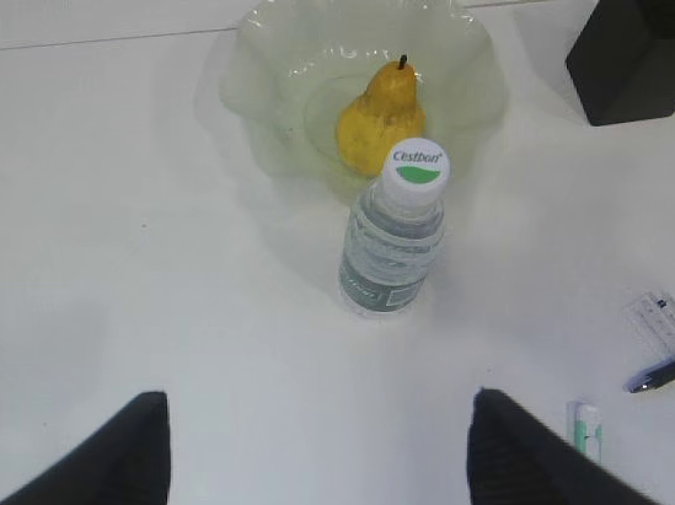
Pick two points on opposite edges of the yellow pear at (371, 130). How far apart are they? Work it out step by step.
Real size ≈ 7.6 cm
Endpoints: (342, 160), (416, 86)
Size in pixels = √((416 − 342)² + (160 − 86)²) = 105 px
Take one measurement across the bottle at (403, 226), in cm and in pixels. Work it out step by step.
Real size ≈ 5.3 cm
Endpoints: (351, 215), (442, 235)
Size in pixels = √((442 − 351)² + (235 − 215)²) = 93 px
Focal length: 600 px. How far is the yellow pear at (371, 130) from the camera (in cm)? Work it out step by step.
Depth = focal length × real size / size in pixels = 600 × 7.6 / 105 = 43.4 cm
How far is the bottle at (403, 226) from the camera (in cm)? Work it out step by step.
Depth = focal length × real size / size in pixels = 600 × 5.3 / 93 = 34.2 cm
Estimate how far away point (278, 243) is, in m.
0.47
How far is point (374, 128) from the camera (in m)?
0.44
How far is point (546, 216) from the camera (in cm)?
48.1
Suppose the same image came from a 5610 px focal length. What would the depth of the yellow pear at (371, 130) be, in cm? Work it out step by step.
Depth = focal length × real size / size in pixels = 5610 × 7.6 / 105 = 406.1 cm
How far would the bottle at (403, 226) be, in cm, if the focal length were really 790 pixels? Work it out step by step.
Depth = focal length × real size / size in pixels = 790 × 5.3 / 93 = 45.0 cm
